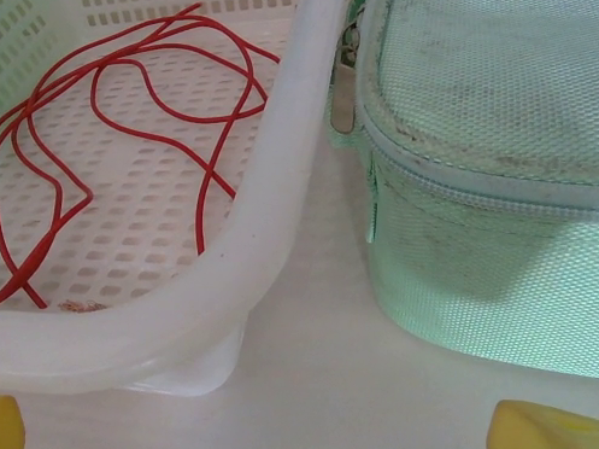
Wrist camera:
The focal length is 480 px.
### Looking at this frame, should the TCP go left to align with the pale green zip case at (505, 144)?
no

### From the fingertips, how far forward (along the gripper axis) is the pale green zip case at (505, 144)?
Still 3.8 cm.

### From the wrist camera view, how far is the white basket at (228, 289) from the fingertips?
Looks like 2.9 cm.

